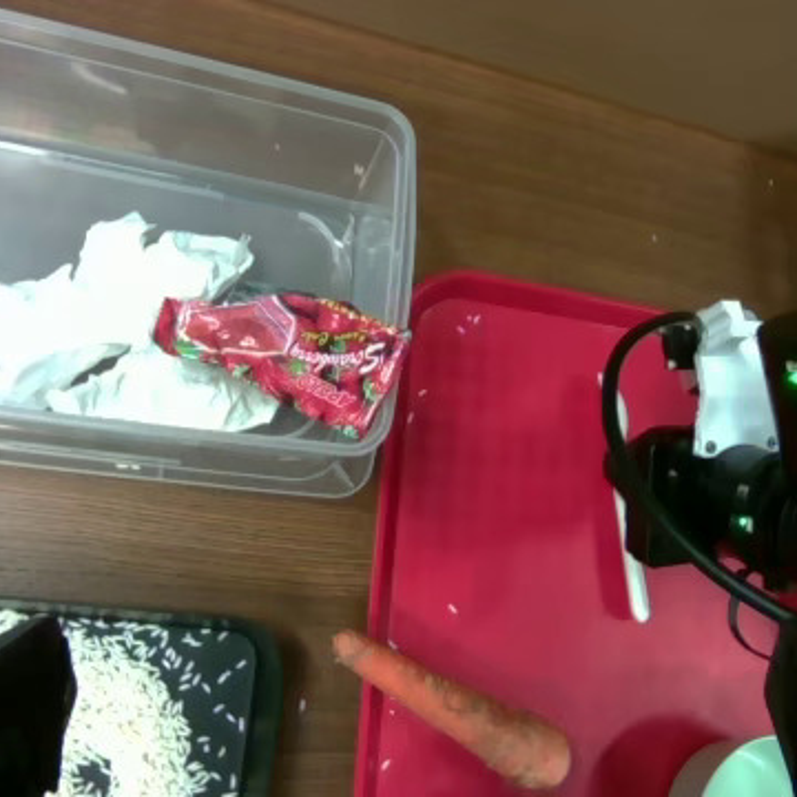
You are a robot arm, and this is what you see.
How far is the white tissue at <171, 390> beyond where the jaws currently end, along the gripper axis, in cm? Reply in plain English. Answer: Ignoring sideways offset, the white tissue at <171, 390> is ahead of the fingertips along the tool axis by 27.6 cm.
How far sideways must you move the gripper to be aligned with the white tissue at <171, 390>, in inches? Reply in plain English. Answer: Taken left-right from the claw, the white tissue at <171, 390> is located 5.4 in left.
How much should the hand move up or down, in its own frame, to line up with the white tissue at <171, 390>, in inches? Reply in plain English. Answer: The TCP, moving up or down in the gripper's frame to center on the white tissue at <171, 390>, needs to go 3.6 in down.
